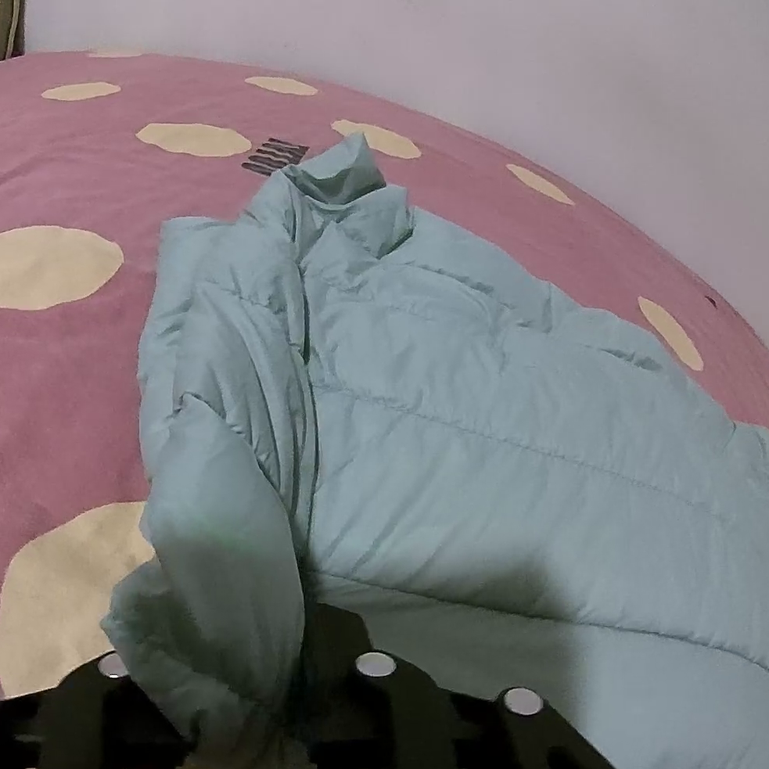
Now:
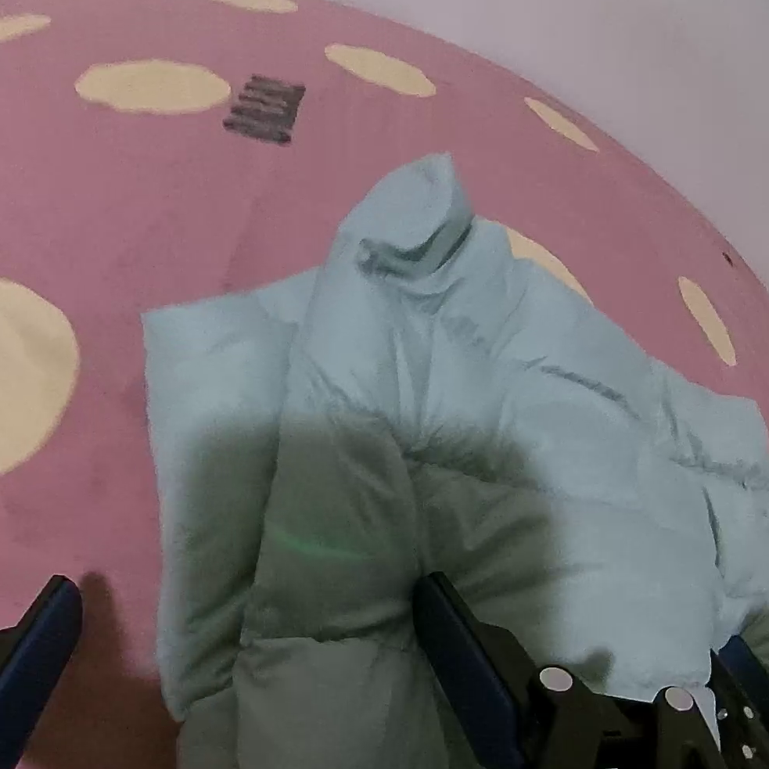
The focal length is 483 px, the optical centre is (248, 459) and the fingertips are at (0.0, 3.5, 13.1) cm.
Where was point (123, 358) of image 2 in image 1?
[152, 264]
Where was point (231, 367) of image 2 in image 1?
[204, 236]
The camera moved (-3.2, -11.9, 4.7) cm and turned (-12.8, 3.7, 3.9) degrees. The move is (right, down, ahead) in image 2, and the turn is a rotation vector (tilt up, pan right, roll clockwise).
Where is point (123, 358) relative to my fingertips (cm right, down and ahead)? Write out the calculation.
In image 1: (152, 264)
Lens distortion: too large to triangulate
Depth ≈ 16.5 cm
Right of the camera ≈ -4.4 cm
Down from the camera ≈ -3.6 cm
From the fingertips = (right, down, depth) - fingertips = (-4.4, -3.6, 16.5) - (0.0, 3.5, 13.1) = (-4.4, -7.1, 3.4) cm
If I closed now, would that point be between the fingertips? no
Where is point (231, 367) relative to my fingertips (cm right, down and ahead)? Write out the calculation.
In image 1: (204, 236)
Lens distortion: too large to triangulate
Depth ≈ 14.1 cm
Right of the camera = (x - centre x) × depth / focal length = (231 - 248) × 14.1 / 483 = -0.5 cm
Down from the camera = (y - centre y) × depth / focal length = (367 - 459) × 14.1 / 483 = -2.7 cm
From the fingertips = (right, down, depth) - fingertips = (-0.5, -2.7, 14.1) - (0.0, 3.5, 13.1) = (-0.5, -6.2, 1.0) cm
If I closed now, would that point be between the fingertips? no
